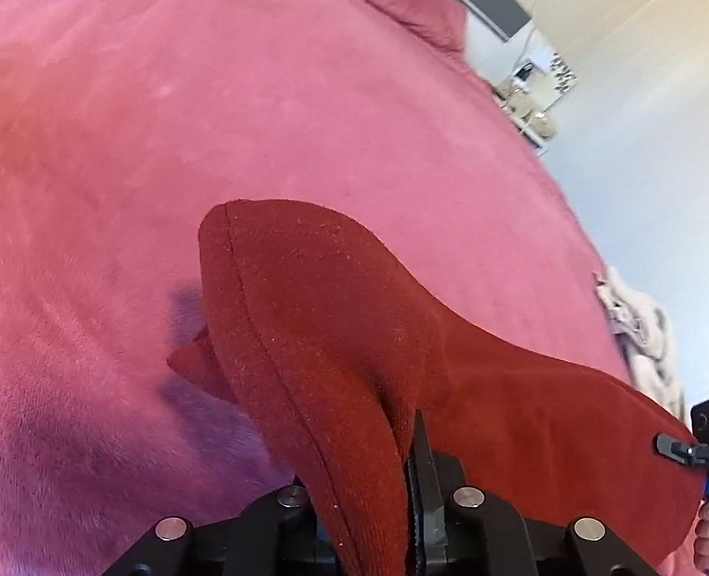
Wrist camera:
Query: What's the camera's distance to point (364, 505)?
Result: 0.073 m.
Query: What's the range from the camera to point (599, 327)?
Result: 0.534 m.
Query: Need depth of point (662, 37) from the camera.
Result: 1.052 m.
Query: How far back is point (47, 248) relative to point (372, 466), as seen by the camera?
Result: 0.058 m.
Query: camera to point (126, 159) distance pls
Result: 0.191 m.
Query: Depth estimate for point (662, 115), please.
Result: 1.121 m.
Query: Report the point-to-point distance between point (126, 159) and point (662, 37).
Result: 1.960 m.
